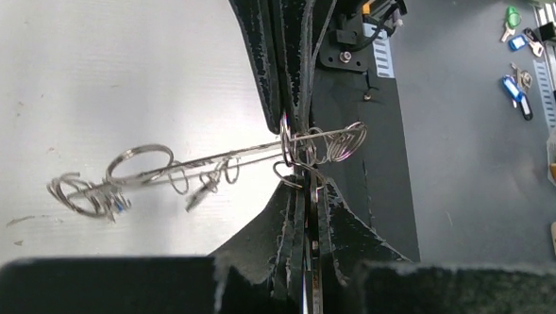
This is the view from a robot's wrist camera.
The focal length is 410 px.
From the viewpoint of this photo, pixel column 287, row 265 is 7 cm away.
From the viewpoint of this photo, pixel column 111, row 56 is 37 cm away.
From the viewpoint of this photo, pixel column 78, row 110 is 35 cm away.
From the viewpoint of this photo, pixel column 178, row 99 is 39 cm away.
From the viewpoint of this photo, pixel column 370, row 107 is 49 cm away.
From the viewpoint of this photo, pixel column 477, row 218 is 53 cm away.
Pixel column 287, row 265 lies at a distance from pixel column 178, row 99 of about 34 cm.
